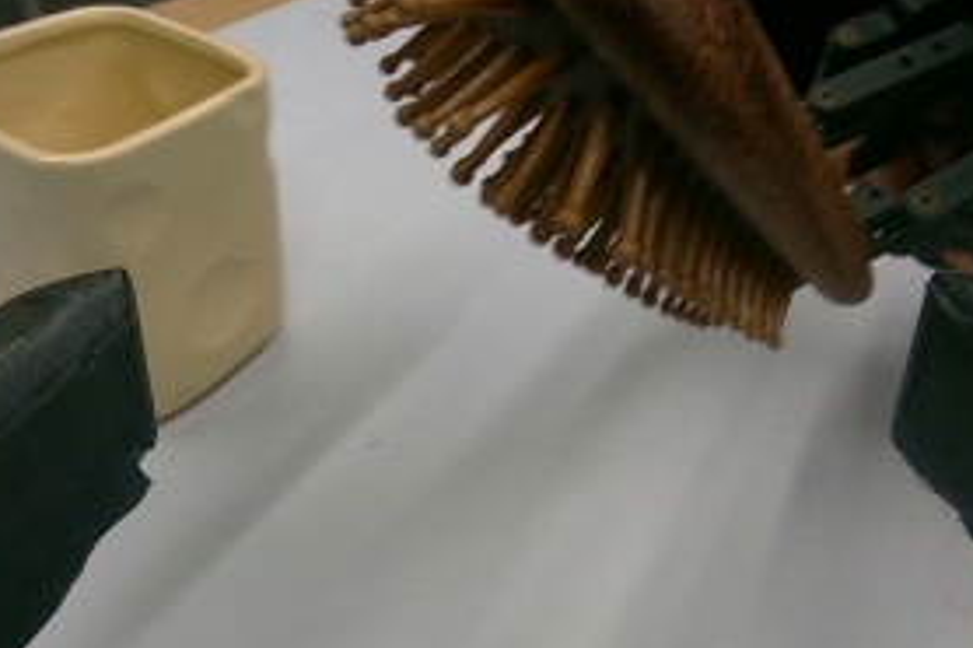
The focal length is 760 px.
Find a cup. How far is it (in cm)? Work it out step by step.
Pixel: (89, 117)
Opposite edges: (52, 16), (210, 387)
Apparent size = sqrt((210 - 52)^2 + (387 - 16)^2) = 403 px
True size ≈ 13.0 cm
Depth = focal length * true size / apparent size = 760 * 13.0 / 403 = 24.5 cm
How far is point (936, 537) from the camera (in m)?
0.265
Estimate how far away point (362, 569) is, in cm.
23.5
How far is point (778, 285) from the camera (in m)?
0.153
